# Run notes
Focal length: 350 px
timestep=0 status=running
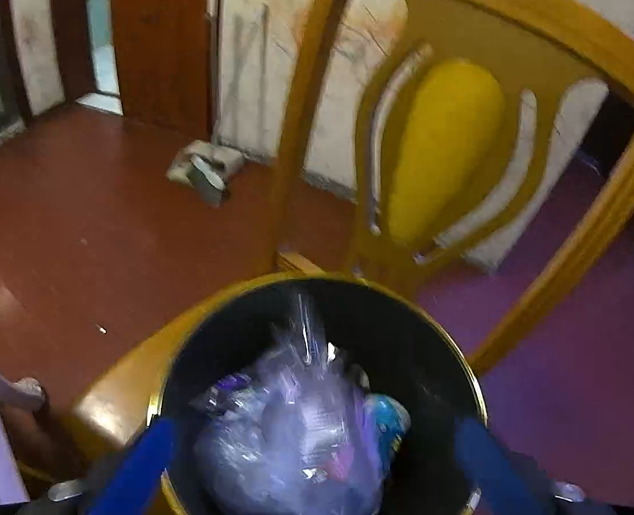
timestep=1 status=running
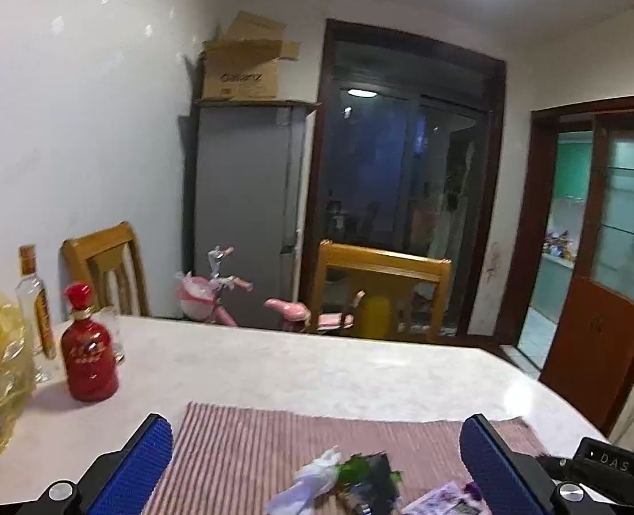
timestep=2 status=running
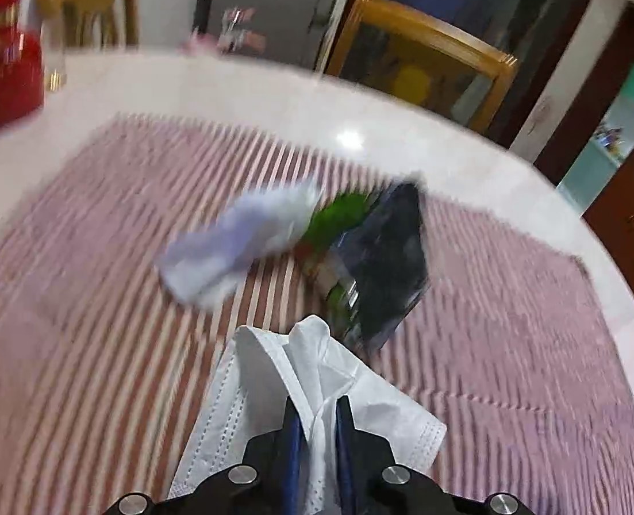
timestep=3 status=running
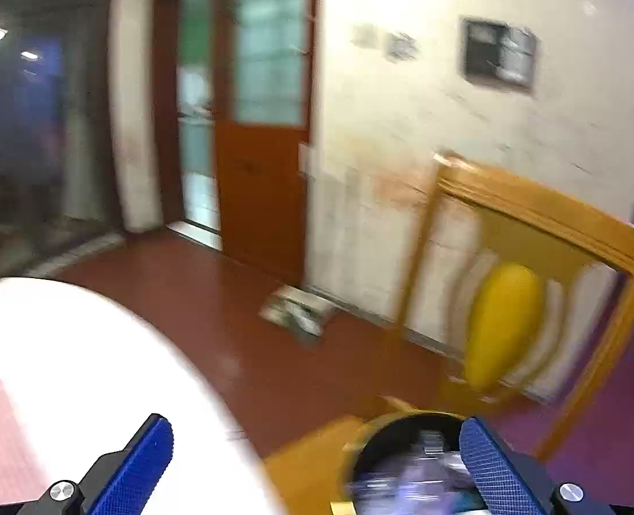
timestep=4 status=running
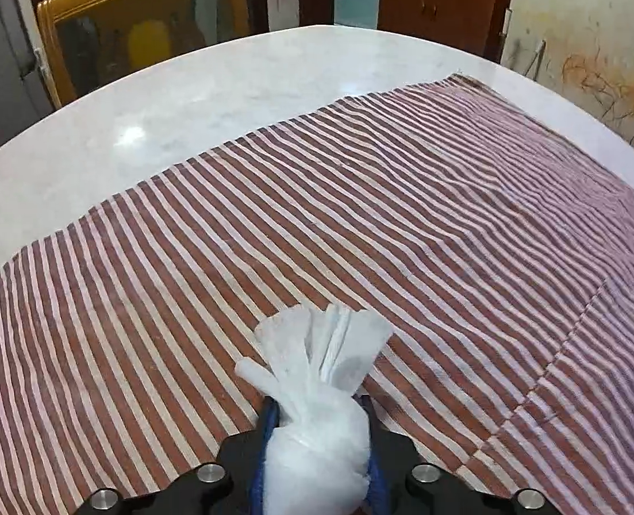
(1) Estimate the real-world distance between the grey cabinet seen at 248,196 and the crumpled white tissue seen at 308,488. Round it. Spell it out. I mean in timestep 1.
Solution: One hundred sixty-nine centimetres.
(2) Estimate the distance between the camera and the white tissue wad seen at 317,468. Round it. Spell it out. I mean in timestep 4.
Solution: Eight centimetres.
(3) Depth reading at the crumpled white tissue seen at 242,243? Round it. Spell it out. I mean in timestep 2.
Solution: Twenty centimetres.
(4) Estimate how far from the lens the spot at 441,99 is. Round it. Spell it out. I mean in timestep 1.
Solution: Two hundred sixty centimetres.
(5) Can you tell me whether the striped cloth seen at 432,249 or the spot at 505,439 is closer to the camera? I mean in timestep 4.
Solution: The spot at 505,439.
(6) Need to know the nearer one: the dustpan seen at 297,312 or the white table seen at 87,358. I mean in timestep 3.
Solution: The white table.
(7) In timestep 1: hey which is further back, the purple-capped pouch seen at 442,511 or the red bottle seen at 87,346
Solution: The red bottle.
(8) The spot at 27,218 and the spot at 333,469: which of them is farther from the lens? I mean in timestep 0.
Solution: The spot at 27,218.
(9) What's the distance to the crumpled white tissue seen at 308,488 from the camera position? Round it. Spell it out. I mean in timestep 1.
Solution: Thirty-four centimetres.
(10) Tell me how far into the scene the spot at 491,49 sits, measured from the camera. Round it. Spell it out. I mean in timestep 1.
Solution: Two hundred thirty-seven centimetres.
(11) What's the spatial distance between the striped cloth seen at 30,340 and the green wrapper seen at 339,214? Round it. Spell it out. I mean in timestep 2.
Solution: Nineteen centimetres.
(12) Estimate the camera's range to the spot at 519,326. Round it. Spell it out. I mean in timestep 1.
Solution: Two hundred eighty-five centimetres.
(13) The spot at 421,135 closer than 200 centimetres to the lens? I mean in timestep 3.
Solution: Yes.
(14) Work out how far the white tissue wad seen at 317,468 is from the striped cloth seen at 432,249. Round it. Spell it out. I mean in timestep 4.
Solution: Twelve centimetres.
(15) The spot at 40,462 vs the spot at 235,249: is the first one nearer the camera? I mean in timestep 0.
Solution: Yes.
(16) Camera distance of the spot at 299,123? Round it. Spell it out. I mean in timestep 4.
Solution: Twenty-five centimetres.
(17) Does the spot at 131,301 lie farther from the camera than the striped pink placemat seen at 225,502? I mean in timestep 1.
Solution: Yes.
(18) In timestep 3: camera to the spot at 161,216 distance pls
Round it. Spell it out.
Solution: Two hundred seventy-nine centimetres.
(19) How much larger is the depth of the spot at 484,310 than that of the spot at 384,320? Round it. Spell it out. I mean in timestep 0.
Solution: Eighty-eight centimetres.
